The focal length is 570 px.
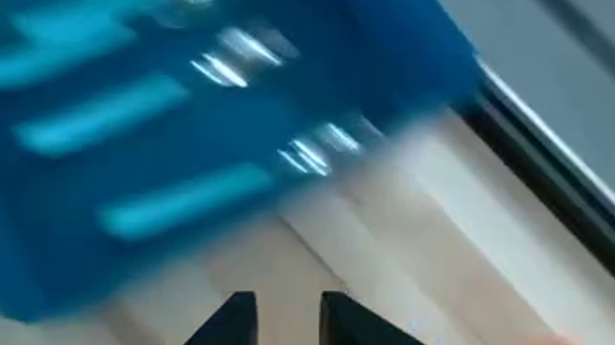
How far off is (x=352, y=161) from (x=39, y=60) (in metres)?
0.18

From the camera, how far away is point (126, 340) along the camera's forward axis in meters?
0.27

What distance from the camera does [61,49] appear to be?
12.20 inches

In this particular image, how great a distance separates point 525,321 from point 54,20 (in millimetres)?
310

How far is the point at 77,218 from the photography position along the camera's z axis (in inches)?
11.35

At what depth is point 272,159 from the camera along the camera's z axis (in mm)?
321

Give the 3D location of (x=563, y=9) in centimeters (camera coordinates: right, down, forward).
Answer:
(66.2, -42.0, 159.7)

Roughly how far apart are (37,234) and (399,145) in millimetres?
207

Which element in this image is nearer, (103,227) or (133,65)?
(103,227)

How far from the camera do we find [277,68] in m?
0.34

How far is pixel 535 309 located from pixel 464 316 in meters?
0.04

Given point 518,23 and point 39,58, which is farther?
point 518,23

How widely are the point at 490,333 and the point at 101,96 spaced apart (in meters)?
0.25

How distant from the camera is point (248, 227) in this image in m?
0.31

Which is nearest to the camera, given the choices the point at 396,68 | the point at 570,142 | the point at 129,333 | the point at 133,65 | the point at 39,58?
the point at 129,333

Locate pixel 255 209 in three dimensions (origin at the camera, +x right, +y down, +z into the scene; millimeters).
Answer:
(-28, 20, 303)

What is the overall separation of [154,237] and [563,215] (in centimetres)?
23.4

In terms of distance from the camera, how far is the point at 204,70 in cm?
33.4

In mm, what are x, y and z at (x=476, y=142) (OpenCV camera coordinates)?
(100, -17, 355)

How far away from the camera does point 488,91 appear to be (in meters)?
0.35

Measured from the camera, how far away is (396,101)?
35.0cm

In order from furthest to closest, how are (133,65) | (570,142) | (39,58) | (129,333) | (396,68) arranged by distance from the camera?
(570,142)
(396,68)
(133,65)
(39,58)
(129,333)

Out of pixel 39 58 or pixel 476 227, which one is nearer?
pixel 39 58
